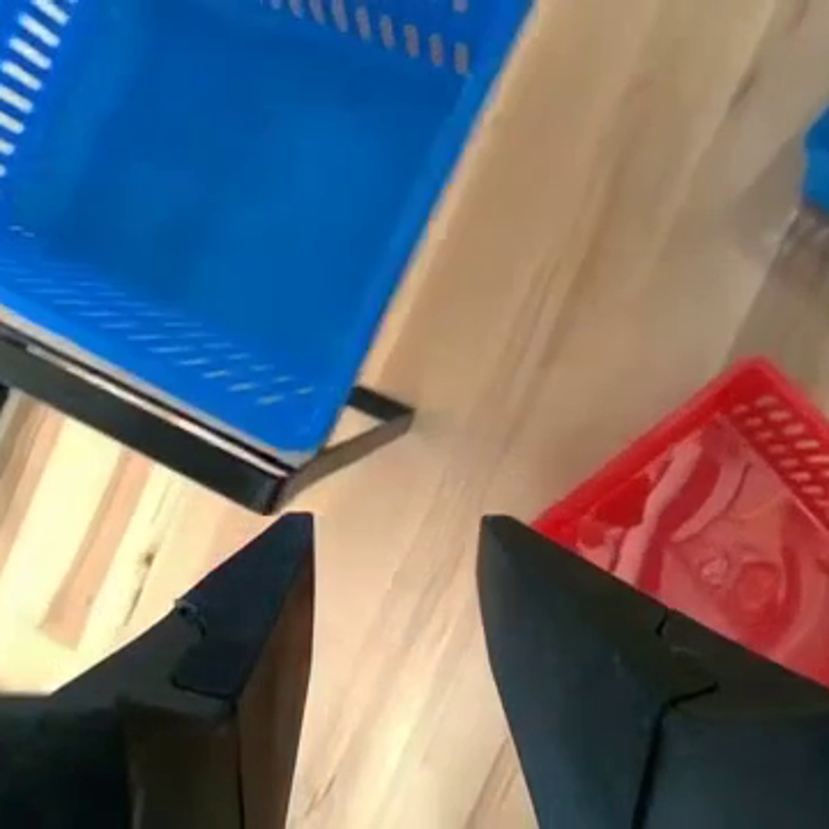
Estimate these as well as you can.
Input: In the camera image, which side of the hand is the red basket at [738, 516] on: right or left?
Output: Right
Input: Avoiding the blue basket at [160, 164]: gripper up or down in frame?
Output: Down
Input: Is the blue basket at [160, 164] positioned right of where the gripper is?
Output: Nope
